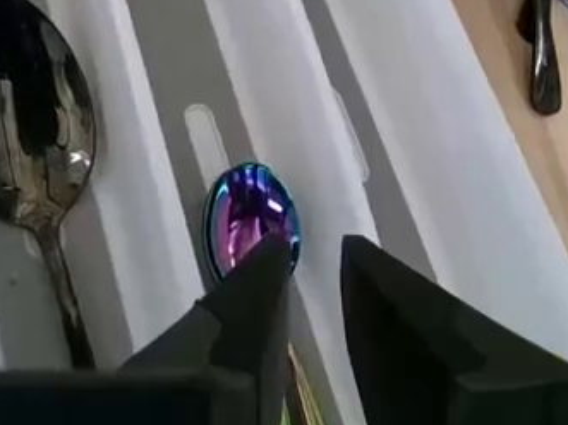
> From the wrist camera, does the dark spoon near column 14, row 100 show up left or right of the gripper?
Left
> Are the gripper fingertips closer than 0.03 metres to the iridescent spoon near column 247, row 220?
No
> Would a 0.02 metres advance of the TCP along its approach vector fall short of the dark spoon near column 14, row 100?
Yes
